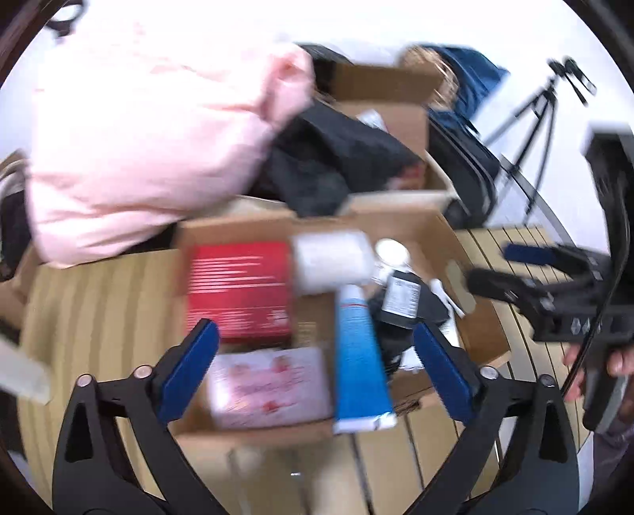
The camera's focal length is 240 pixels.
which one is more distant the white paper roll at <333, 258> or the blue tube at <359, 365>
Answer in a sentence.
Between the white paper roll at <333, 258> and the blue tube at <359, 365>, the more distant from the lens is the white paper roll.
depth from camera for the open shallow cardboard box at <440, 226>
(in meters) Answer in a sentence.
The camera is separated from the open shallow cardboard box at <440, 226> by 0.278 meters.
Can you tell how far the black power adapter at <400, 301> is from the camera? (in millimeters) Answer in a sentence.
In this image, the depth of the black power adapter at <400, 301> is roughly 227 millimeters.
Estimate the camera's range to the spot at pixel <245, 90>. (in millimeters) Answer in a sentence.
From the viewpoint of this photo, the spot at pixel <245, 90> is 241 millimeters away.
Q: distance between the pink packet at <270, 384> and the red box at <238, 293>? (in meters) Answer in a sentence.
The real-world distance between the pink packet at <270, 384> and the red box at <238, 293> is approximately 0.088 meters.
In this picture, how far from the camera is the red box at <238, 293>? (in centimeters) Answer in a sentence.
The red box at <238, 293> lies at roughly 21.8 centimeters from the camera.
